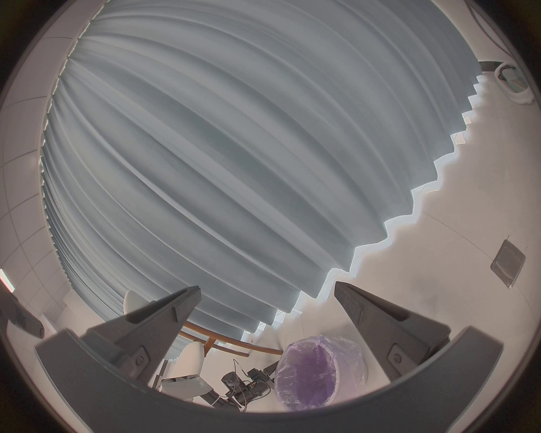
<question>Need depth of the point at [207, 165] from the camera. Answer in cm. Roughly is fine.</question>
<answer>46 cm.</answer>
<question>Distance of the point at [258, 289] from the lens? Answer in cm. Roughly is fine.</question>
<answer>68 cm.</answer>
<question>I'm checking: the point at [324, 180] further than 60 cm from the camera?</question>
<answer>No.</answer>
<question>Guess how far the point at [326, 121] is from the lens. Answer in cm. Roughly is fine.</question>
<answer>38 cm.</answer>
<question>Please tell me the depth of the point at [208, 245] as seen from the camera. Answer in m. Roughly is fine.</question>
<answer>0.61 m.</answer>
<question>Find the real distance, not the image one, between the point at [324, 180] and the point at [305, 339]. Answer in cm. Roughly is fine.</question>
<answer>51 cm.</answer>
